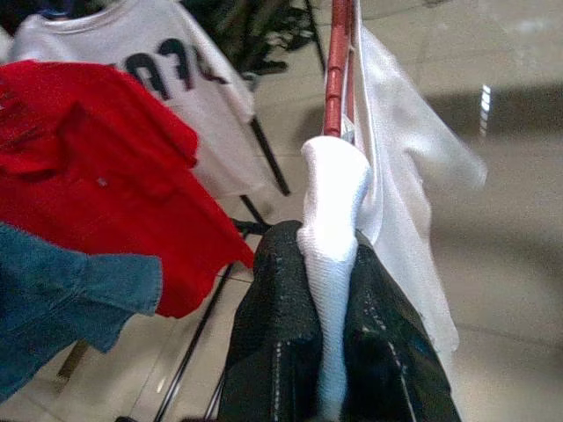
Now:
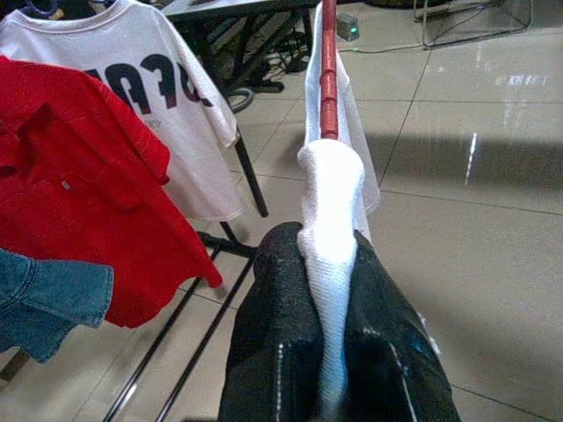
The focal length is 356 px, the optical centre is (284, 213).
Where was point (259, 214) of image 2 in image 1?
[281, 191]
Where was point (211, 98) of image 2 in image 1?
[226, 76]
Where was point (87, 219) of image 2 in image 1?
[125, 212]
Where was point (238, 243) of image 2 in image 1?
[263, 222]
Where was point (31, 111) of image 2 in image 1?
[64, 110]
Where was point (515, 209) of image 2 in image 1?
[540, 156]
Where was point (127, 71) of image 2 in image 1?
[146, 60]
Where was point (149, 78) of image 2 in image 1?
[166, 64]
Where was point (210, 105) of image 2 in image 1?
[226, 83]
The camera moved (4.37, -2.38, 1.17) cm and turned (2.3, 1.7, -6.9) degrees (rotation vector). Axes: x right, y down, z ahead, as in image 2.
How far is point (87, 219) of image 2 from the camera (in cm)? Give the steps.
Match in image 1: (125, 212)
Lens distortion: small
With the camera's turn undone = (125, 212) rotated by (-2.3, -1.7, 6.9) degrees = (113, 206)
Disparity in x = 113 − 87 = 26 px
Pixels from centre = 113 − 284 = -171 px
Depth = (focal length × move right − pixels from centre × move ahead) ÷ disparity = (356 × 4.37 − (-171) × 1.17) ÷ 26 = (1555.72 − (-200.07)) ÷ 26 = 1755.79 ÷ 26 = 67.5 cm
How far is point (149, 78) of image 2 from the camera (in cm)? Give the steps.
Match in image 1: (166, 64)
Lens distortion: small
With the camera's turn undone = (166, 64) rotated by (-2.3, -1.7, 6.9) degrees = (174, 66)
Disparity in x = 174 − 149 = 25 px
Pixels from centre = 174 − 284 = -110 px
Depth = (focal length × move right − pixels from centre × move ahead) ÷ disparity = (356 × 4.37 − (-110) × 1.17) ÷ 25 = (1555.72 − (-128.7)) ÷ 25 = 1684.42 ÷ 25 = 67.4 cm
